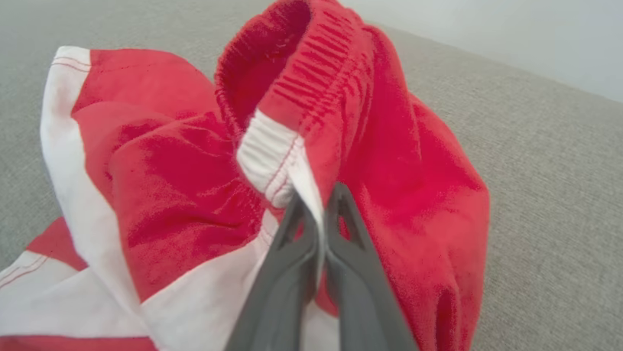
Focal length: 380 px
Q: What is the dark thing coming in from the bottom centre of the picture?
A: A gripper's jaws
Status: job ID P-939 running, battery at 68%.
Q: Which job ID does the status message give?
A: The job ID is P-939.
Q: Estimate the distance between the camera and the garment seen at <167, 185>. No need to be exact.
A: 5 inches
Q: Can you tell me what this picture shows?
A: A gripper with two dark jaws is holding a crumpled red and white piece of fabric, which looks like a garment, over a grey textured surface.
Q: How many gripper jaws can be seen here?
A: Two gripper jaws can be seen.
